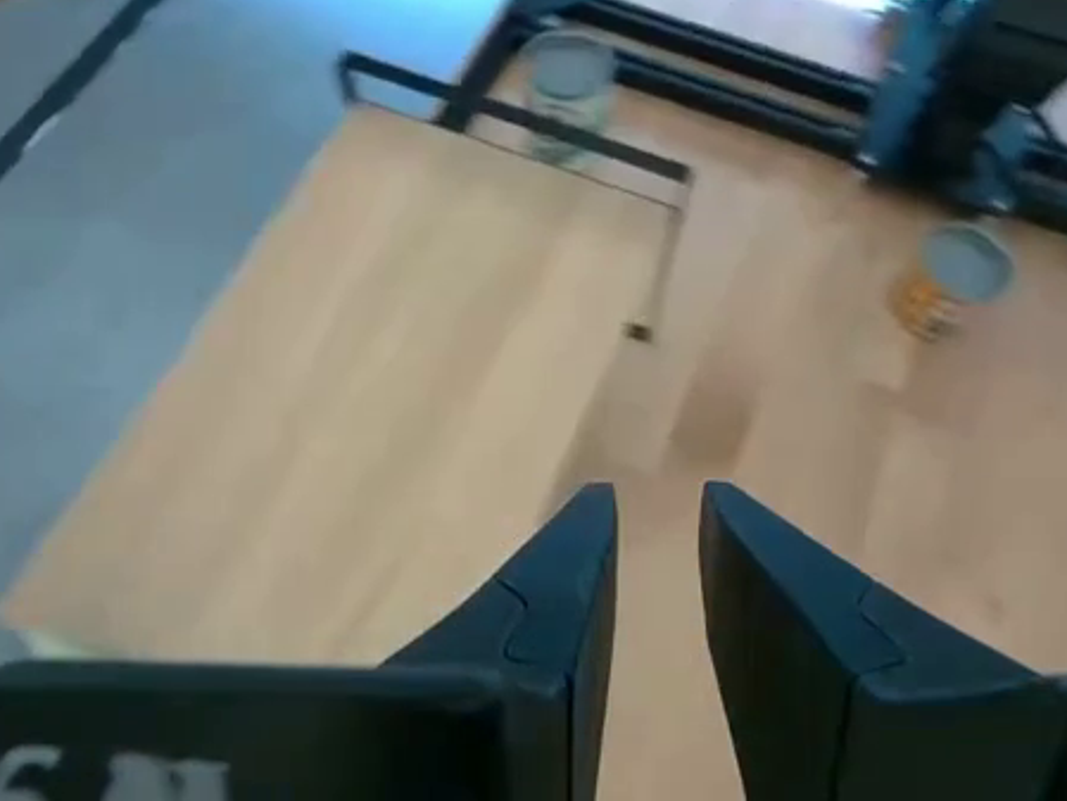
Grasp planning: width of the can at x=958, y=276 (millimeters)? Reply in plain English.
The can at x=958, y=276 measures 49 millimeters across.
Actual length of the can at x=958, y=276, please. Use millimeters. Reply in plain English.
The estimated length of the can at x=958, y=276 is 85 millimeters.
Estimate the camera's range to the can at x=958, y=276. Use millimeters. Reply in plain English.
Looking through the camera, the can at x=958, y=276 is about 521 millimeters away.
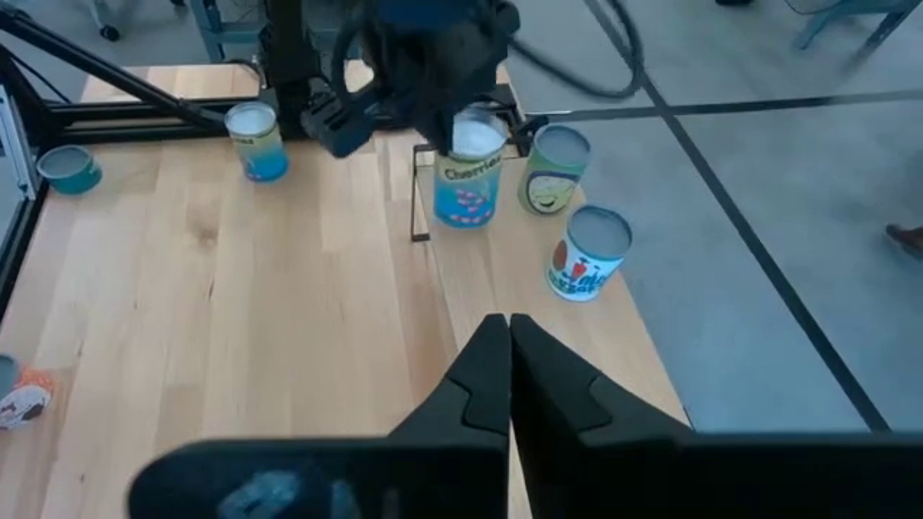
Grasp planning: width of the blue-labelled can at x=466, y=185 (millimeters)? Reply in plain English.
The blue-labelled can at x=466, y=185 measures 64 millimeters across.
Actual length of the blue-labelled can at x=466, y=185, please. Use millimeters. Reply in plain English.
The estimated length of the blue-labelled can at x=466, y=185 is 127 millimeters.
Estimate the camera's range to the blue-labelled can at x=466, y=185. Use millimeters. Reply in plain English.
Looking through the camera, the blue-labelled can at x=466, y=185 is about 474 millimeters away.
